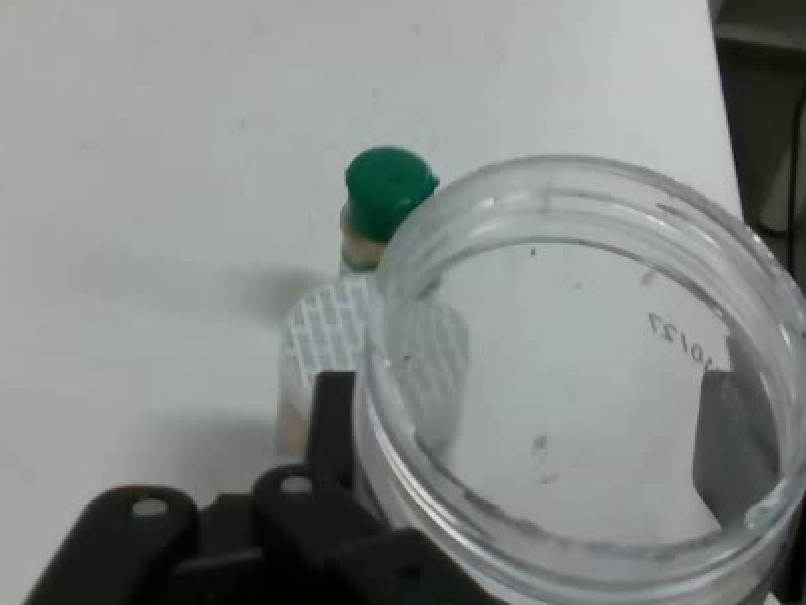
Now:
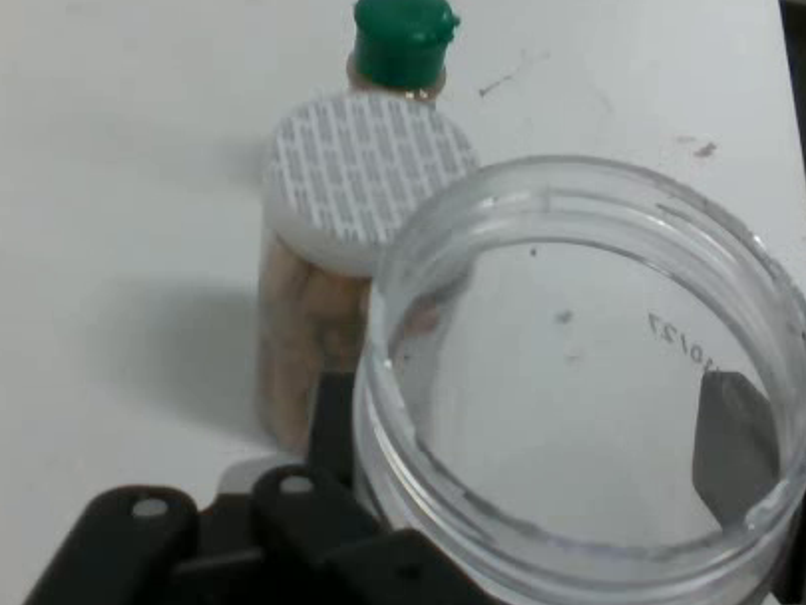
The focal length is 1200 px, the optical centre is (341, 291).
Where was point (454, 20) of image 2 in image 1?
[436, 182]
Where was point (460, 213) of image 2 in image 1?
moved
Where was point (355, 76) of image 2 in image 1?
[348, 231]
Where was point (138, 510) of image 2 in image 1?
on the gripper
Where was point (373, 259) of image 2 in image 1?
hidden
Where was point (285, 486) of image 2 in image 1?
on the gripper
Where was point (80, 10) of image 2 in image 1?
[94, 149]
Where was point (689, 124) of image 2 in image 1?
hidden
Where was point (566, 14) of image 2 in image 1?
[532, 127]
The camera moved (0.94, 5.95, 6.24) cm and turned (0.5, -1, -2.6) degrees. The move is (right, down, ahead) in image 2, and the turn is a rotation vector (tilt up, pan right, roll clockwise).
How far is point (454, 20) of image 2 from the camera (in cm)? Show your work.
Same point in image 1: (436, 182)
Lens distortion: small
Without the rotation = (436, 182) rotated by (-0.5, 1, 2.6) degrees = (462, 197)
Disparity in y = 197 - 20 = 177 px
Pixels from centre = 197 - 291 = -94 px
Depth = (focal length * move down - pixels from centre * move ahead) / disparity = (1200 * 5.95 - (-94) * 6.24) / 177 = (7140 - (-586.56)) / 177 = 7726.56 / 177 = 43.7 cm
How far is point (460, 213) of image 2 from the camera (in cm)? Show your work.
Same point in image 1: it moved, so can't triangulate
Depth ≈ 18.7 cm
